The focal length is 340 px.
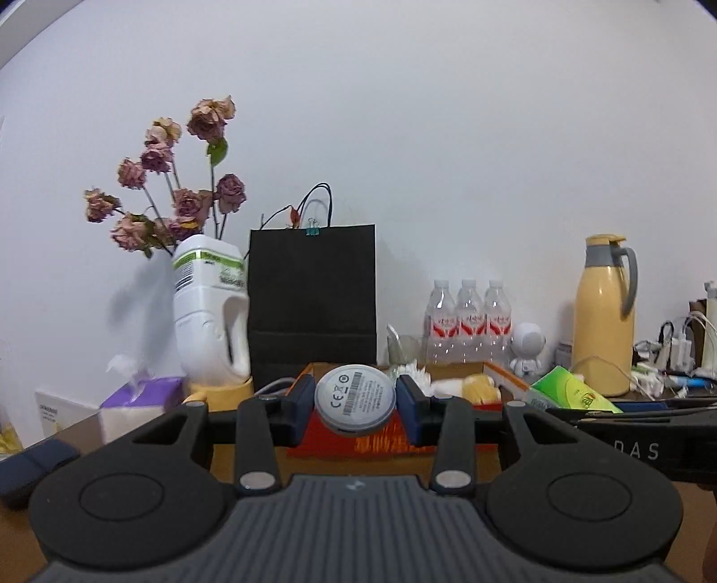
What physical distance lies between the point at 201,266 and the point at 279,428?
0.394 metres

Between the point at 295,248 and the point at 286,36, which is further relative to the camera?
the point at 286,36

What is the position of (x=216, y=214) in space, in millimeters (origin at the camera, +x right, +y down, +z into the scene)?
(-267, -164, 583)

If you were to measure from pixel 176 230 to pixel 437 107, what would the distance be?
64.6 centimetres

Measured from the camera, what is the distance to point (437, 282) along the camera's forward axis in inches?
27.21

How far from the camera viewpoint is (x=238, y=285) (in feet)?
1.585

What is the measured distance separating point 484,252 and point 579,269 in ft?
0.902

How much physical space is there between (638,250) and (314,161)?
3.013 ft

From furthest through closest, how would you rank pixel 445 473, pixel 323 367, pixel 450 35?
pixel 450 35, pixel 323 367, pixel 445 473

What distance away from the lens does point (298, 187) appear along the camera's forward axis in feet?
2.375

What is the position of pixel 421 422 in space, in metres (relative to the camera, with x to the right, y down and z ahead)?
(0.020, 0.039, 0.101)

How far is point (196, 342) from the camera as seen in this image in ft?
1.313

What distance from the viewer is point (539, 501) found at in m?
0.046

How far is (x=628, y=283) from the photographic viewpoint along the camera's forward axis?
49.0 cm

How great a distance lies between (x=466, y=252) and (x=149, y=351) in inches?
32.63

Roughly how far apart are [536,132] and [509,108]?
9.3cm

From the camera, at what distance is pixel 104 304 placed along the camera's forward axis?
75.4 centimetres

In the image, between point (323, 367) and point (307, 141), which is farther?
point (307, 141)

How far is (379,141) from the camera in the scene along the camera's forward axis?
71.2 centimetres

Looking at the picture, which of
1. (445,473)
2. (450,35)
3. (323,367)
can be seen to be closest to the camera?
(445,473)

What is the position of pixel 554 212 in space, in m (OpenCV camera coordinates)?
(0.486, -0.218, 0.703)

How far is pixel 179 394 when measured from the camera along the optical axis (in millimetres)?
425

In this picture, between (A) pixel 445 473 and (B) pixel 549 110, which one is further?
(B) pixel 549 110
